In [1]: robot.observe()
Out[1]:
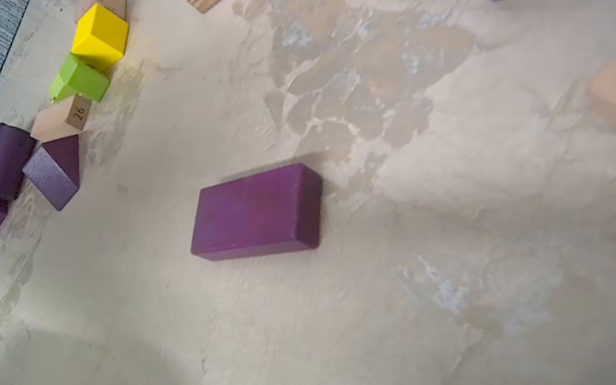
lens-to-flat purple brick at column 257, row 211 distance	18 cm
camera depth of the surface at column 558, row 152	14 cm
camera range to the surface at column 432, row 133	16 cm
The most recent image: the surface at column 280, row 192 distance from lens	18 cm
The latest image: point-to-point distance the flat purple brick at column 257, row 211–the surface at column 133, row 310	10 cm
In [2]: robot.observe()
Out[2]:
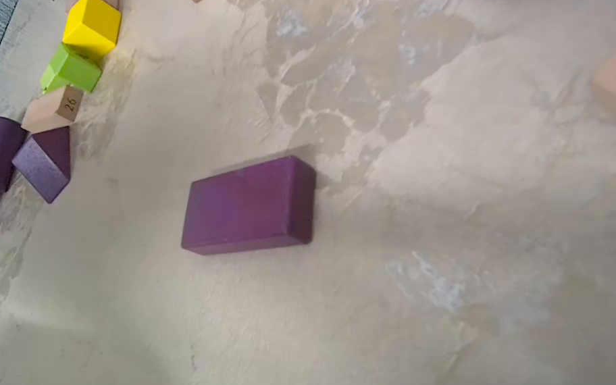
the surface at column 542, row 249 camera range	13 cm
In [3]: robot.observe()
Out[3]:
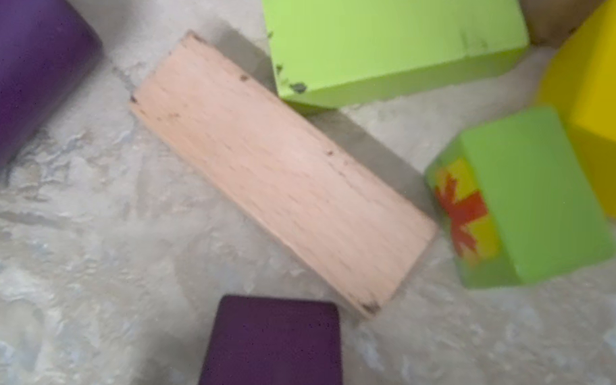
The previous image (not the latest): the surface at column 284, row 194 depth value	17 cm
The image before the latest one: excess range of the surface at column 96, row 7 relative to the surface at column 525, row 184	19 cm
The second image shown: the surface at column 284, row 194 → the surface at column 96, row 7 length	26 cm
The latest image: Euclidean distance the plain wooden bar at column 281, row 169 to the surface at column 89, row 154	6 cm
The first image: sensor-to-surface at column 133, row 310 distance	23 cm
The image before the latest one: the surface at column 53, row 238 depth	30 cm
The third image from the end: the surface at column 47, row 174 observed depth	32 cm
